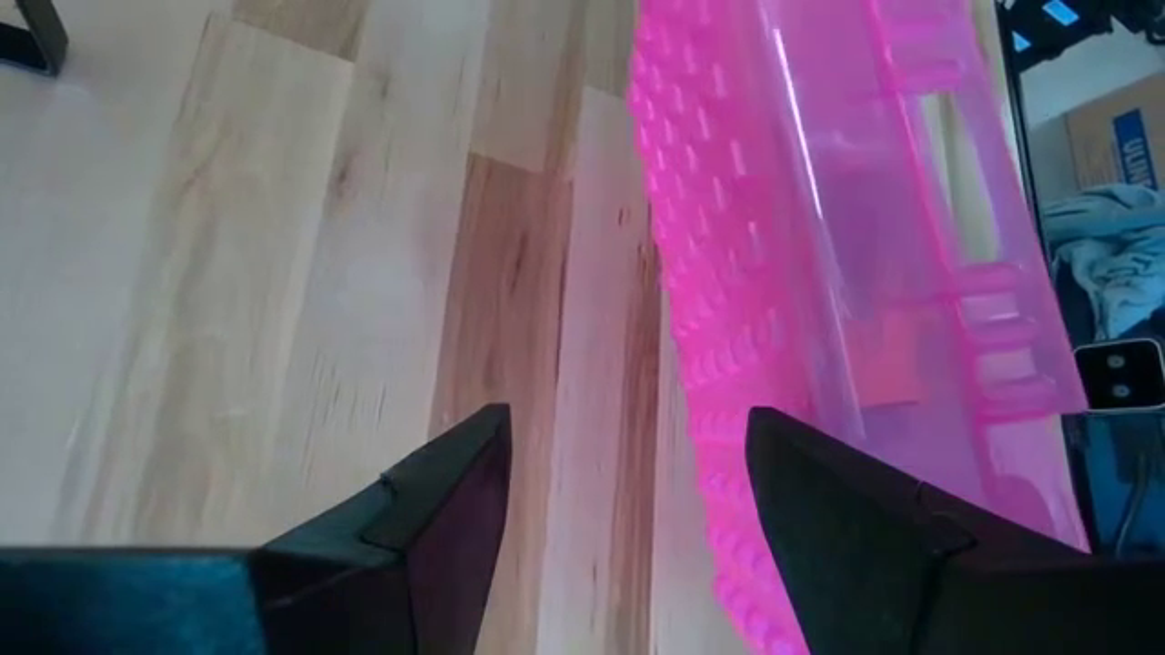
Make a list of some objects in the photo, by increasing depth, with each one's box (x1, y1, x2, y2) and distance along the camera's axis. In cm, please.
1. pink translucent plastic bin: [632, 0, 1087, 653]; 11.0 cm
2. black electronic device: [1074, 338, 1165, 411]; 36.2 cm

